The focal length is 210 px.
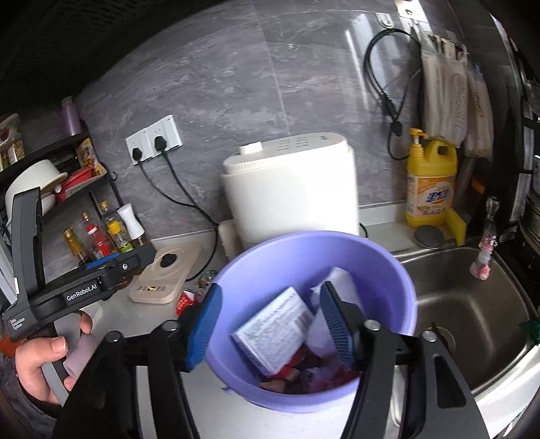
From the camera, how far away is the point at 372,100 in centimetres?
35.4

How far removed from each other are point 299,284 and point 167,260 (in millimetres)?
409

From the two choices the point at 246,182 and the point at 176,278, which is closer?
the point at 246,182

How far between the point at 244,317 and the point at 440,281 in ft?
1.565

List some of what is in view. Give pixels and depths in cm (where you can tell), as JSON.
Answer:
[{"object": "white box", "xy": [276, 330], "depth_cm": 21.0}, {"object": "steel sink", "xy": [471, 303]}, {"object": "wall sockets", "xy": [150, 139], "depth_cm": 43.9}]

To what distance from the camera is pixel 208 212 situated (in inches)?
21.78

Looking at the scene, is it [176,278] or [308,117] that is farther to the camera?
[176,278]

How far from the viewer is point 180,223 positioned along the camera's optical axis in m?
0.582

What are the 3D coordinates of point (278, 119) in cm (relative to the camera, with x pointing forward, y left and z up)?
(40.9, -1.8, 24.8)

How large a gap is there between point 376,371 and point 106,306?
690 mm

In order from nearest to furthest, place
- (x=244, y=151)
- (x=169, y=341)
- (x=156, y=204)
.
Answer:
(x=169, y=341) → (x=244, y=151) → (x=156, y=204)

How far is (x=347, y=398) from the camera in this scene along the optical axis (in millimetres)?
91

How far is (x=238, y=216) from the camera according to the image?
301 mm

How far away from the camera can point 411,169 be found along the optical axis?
37.2cm

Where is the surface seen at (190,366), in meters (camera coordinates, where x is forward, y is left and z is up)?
(0.061, 0.029, -0.050)

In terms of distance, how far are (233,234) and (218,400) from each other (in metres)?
0.304

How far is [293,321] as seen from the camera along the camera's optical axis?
22.7 cm

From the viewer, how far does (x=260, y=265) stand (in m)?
0.249
